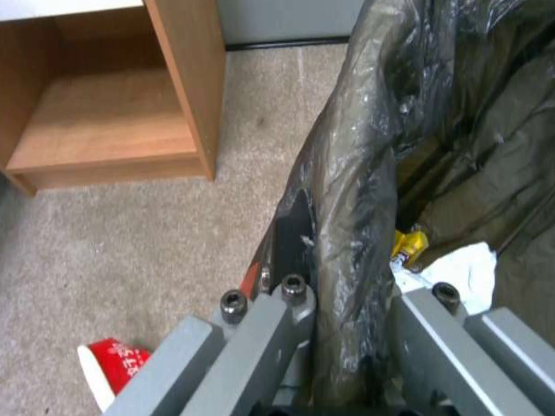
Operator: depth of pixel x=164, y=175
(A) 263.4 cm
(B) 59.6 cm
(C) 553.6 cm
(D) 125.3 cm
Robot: B
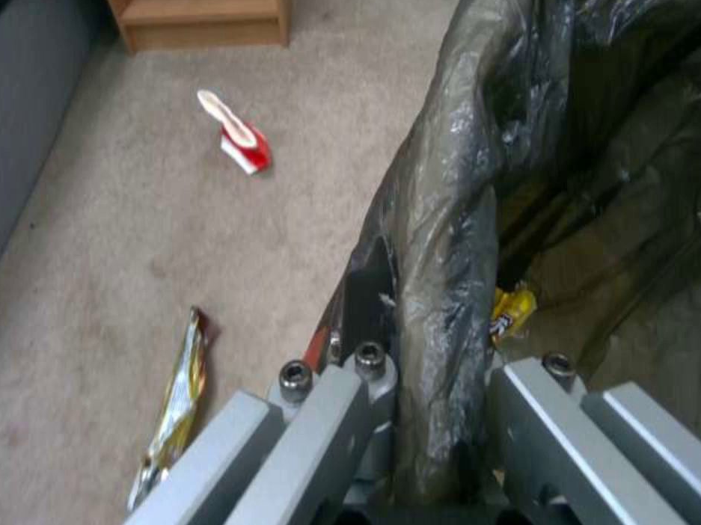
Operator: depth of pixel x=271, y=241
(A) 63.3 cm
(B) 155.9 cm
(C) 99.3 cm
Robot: A
